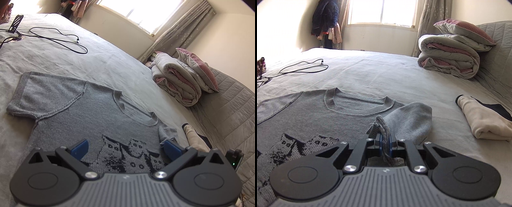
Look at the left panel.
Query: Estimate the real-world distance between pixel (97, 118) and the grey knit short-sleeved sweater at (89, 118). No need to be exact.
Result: About 2 cm
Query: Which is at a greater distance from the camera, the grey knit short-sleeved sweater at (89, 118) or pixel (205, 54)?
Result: Pixel (205, 54)
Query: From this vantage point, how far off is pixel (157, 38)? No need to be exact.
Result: About 202 cm
